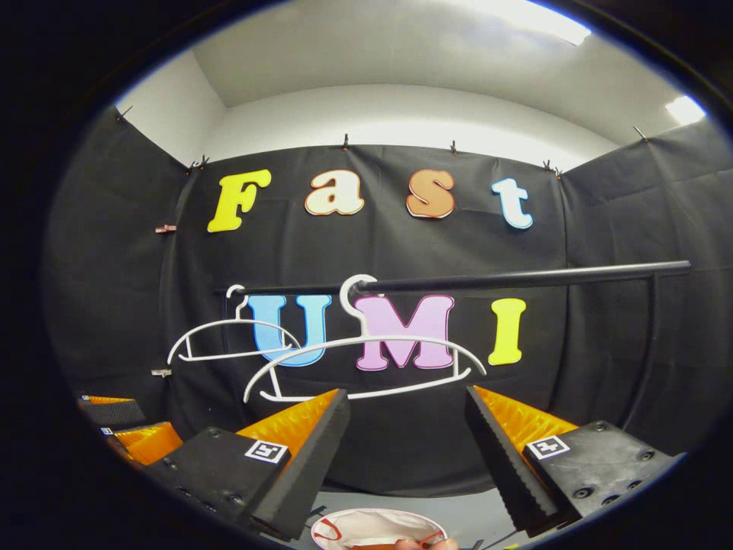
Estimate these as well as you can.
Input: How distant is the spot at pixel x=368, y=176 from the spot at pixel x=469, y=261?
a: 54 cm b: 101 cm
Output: a
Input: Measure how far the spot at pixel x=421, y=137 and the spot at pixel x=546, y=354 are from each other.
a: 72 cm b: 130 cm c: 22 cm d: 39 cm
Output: b
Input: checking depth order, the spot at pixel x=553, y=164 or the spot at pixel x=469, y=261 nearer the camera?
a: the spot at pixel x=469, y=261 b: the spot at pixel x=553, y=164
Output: a
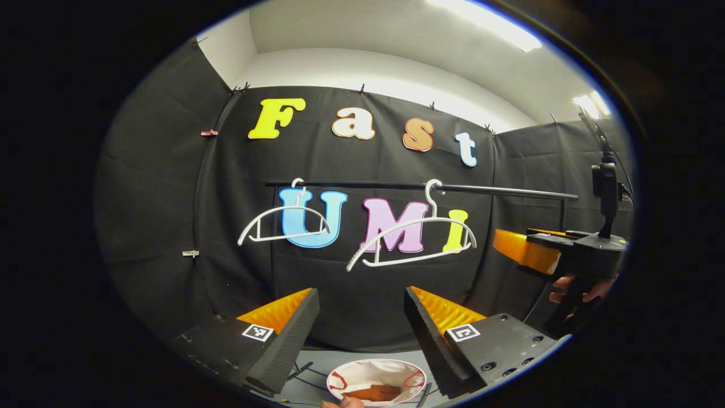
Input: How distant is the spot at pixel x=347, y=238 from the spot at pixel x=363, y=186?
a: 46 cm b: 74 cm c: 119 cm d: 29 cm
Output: a
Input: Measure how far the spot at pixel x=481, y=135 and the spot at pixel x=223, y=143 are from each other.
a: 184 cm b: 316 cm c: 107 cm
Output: a
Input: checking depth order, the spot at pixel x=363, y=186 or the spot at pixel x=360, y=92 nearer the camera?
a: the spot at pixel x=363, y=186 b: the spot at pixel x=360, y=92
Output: a
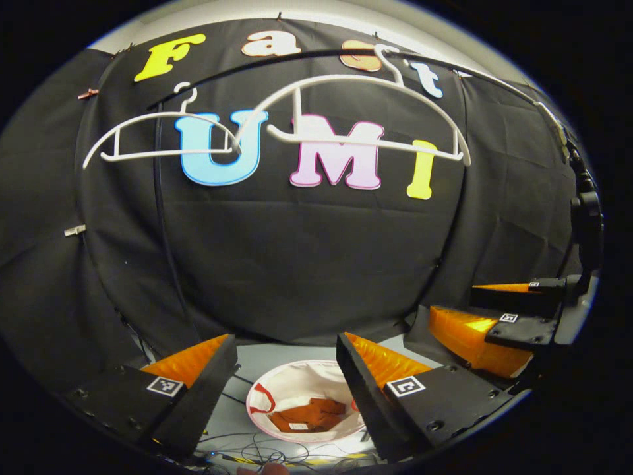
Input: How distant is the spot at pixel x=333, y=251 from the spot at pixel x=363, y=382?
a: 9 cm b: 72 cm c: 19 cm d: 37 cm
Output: b
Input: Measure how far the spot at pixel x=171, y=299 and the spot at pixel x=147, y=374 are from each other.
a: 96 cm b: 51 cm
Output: a
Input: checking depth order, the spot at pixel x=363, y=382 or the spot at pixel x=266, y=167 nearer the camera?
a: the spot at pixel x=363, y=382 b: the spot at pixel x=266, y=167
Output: a
